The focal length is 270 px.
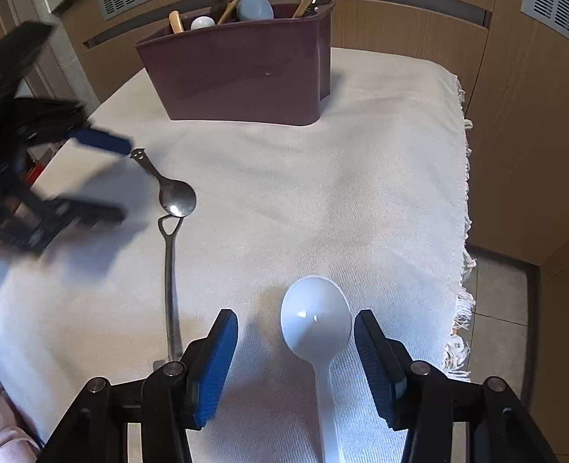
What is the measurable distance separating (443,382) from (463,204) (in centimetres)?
15.9

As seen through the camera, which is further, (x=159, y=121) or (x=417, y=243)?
(x=159, y=121)

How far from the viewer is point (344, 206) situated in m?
0.180

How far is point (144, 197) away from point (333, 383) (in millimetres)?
207

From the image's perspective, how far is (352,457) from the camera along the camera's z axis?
0.095 metres

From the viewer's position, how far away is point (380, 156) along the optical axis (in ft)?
0.652

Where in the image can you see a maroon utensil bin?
(243, 75)

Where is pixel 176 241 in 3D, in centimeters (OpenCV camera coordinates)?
(-7.8, 0.7, 18.7)

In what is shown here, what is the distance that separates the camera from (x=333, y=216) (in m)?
0.177

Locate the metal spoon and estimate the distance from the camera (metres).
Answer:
(176, 200), 0.209 metres

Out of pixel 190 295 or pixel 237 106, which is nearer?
pixel 190 295

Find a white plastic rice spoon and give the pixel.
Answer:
(317, 320)

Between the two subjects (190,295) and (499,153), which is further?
(499,153)

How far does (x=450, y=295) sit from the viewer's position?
0.458ft

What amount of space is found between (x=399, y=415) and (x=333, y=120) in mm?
237

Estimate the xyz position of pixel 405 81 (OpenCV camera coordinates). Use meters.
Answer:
(0.140, -0.179, 0.264)

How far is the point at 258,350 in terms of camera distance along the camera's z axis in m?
0.139

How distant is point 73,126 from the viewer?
159mm

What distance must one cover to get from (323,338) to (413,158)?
15.3 cm

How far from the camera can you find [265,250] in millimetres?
173
